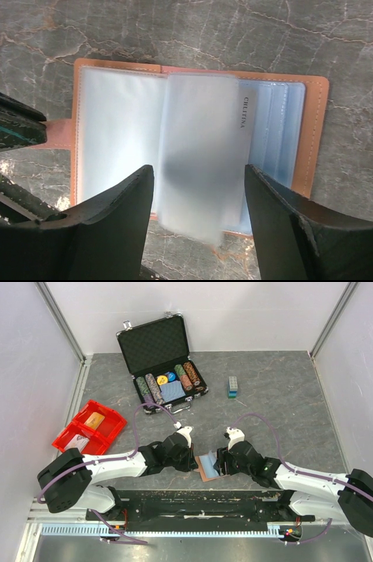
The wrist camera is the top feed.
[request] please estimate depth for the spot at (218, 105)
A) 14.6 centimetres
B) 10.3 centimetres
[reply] A)
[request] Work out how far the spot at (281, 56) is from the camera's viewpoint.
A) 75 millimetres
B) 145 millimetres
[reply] B)
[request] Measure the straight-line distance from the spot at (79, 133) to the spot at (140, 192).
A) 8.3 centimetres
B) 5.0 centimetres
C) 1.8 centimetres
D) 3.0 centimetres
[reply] A)
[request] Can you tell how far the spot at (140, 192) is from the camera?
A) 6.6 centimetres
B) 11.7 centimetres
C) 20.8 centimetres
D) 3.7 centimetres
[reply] B)
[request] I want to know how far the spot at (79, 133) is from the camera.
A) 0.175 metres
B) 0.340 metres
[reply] A)
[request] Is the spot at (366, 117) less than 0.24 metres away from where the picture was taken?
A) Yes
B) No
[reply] A)
